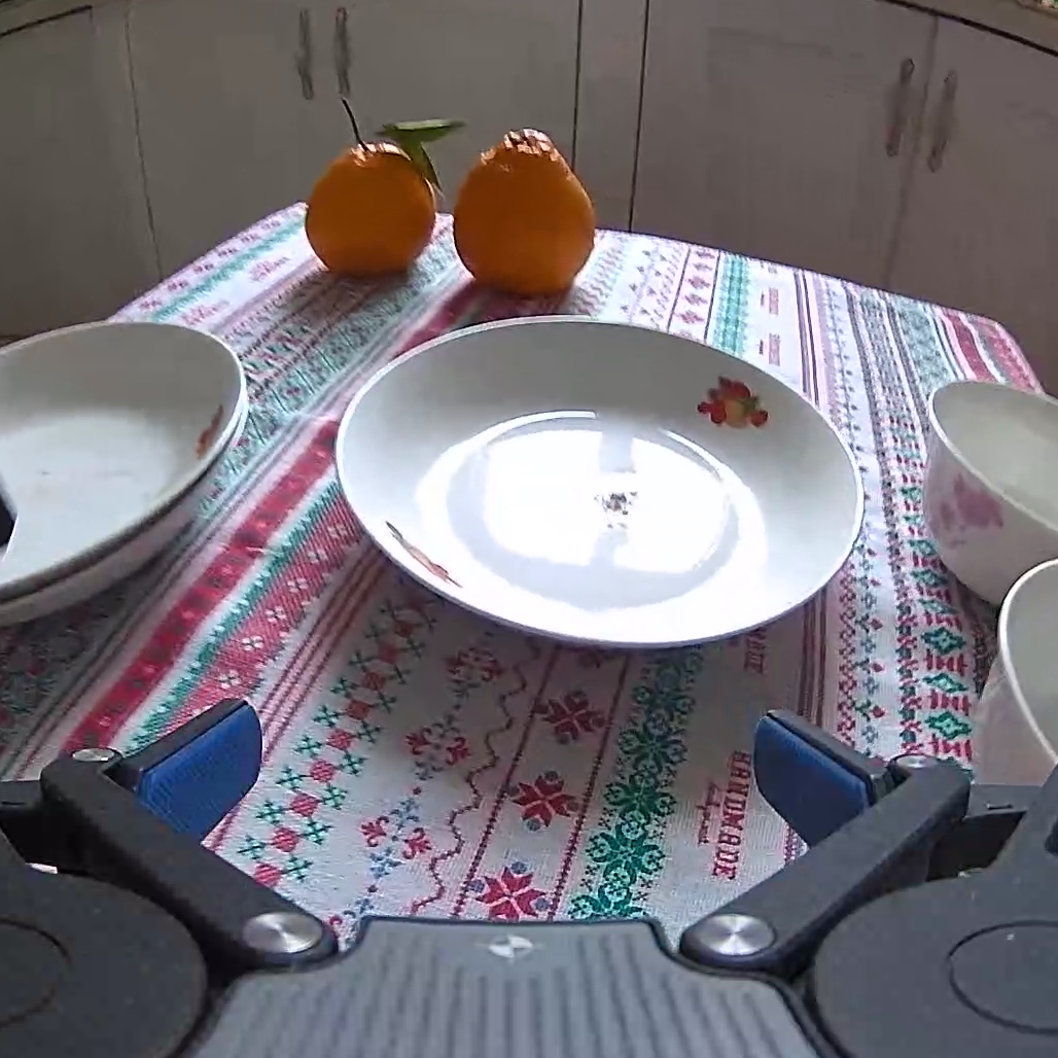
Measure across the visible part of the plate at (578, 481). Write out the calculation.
Physical span ≈ 17.6 cm
Opposite edges: (344, 419), (851, 546)
Span in the image = √((851 − 344)² + (546 − 419)²) = 523 px
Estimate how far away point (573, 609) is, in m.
0.242
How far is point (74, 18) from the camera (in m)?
0.930
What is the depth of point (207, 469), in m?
0.230
